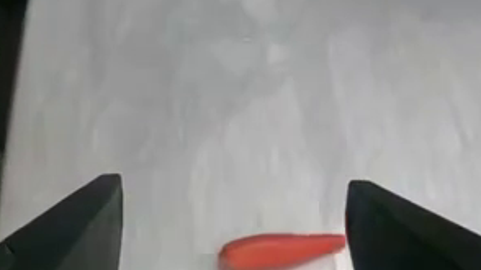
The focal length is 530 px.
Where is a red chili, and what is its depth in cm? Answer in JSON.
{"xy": [282, 251], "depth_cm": 23.7}
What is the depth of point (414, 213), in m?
0.088
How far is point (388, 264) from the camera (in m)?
0.087
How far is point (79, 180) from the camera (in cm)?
26.6
